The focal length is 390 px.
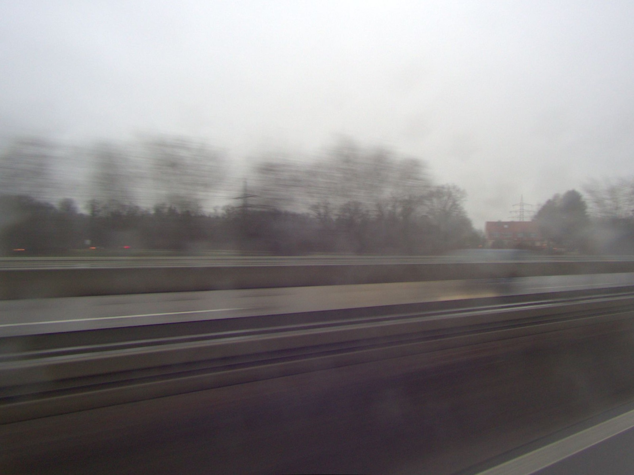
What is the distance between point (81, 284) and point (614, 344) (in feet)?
21.3

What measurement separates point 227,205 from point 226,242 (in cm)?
196

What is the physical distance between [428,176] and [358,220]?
549cm

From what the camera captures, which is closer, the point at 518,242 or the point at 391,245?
the point at 391,245

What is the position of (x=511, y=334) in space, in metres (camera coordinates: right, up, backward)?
(2.14, -1.02, -4.21)

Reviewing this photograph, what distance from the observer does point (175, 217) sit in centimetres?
2017

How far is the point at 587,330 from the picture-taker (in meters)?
6.40

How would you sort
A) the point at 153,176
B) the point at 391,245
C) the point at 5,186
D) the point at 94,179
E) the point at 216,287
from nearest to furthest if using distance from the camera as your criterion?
the point at 216,287 < the point at 5,186 < the point at 94,179 < the point at 153,176 < the point at 391,245

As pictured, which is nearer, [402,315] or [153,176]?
[402,315]

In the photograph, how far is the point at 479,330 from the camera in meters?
4.04

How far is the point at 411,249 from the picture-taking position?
26.6m

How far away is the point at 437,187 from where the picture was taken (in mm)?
26855

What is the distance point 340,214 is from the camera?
83.9ft

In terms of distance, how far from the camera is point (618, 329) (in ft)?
19.9

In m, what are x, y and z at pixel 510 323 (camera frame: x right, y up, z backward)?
(2.19, -0.94, -4.36)

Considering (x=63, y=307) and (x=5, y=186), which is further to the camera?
(x=5, y=186)

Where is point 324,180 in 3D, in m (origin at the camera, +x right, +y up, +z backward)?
(0.49, 3.40, -24.10)

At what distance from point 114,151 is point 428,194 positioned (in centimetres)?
1902

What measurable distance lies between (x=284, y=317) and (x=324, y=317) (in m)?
0.44

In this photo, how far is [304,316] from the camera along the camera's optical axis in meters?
3.96

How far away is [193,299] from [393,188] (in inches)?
961

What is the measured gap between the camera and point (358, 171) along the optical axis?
26.7m

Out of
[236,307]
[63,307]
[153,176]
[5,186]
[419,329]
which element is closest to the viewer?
[63,307]
